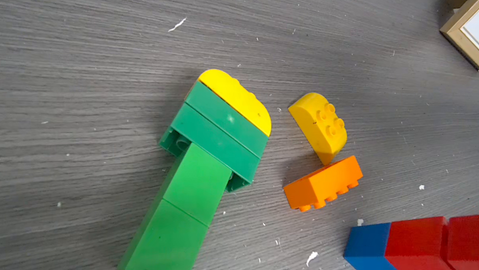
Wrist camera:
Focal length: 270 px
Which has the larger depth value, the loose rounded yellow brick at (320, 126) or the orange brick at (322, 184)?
loose rounded yellow brick
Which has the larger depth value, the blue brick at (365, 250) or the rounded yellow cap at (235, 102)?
blue brick
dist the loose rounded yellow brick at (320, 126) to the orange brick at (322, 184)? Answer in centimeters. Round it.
6
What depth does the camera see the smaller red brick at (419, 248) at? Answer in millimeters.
191
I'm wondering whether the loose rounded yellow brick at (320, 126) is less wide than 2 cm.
No.
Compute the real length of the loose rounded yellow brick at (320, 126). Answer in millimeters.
58
